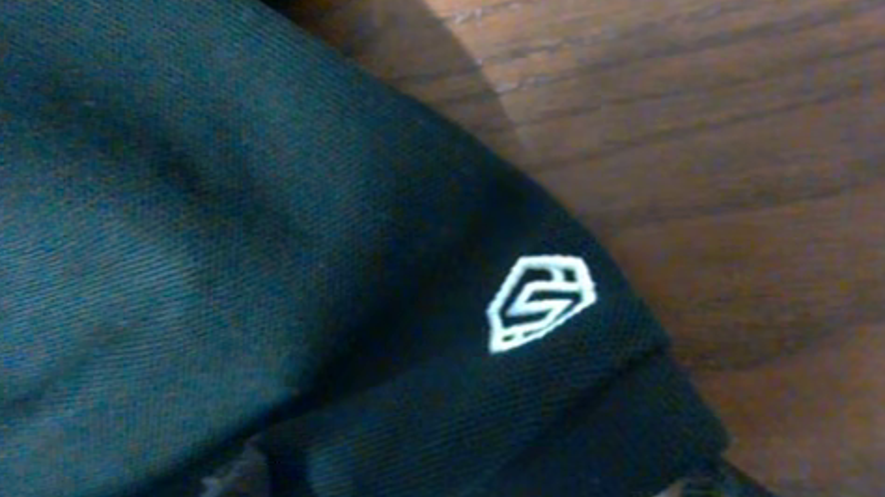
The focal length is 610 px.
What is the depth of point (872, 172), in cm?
8.8
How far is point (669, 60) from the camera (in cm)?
9.7
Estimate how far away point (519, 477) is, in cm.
9.1
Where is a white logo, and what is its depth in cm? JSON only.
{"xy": [546, 292], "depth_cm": 9.5}
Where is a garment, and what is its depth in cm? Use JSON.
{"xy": [223, 264], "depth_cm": 9.6}
